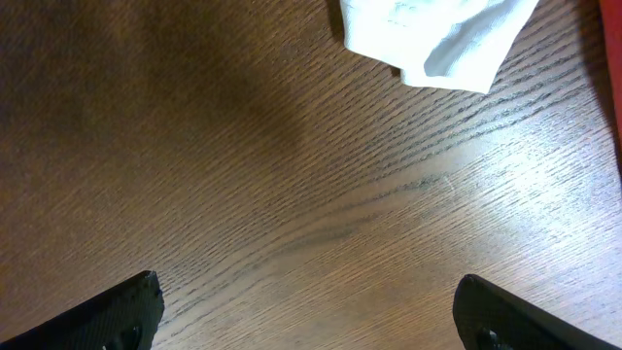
- Need to know how much deeper point (453, 235) is than point (236, 56).
A. 2 cm B. 4 cm
- B.
- Need to know how much deeper point (289, 295) is than point (274, 123).
A. 2 cm B. 9 cm C. 5 cm
- C.
- Give me the depth of point (377, 117).
A. 34 cm B. 14 cm C. 9 cm D. 22 cm
- B.
- More than 6.8 cm between the camera and point (221, 203)?
A. No B. Yes
- B.
- Tell me the distance from the viewpoint to point (63, 115).
A. 28 cm B. 14 cm C. 7 cm
- B.
- What's the as-the-crow-flies distance from point (236, 56) to point (377, 117)?
A. 7 cm B. 3 cm
- A.
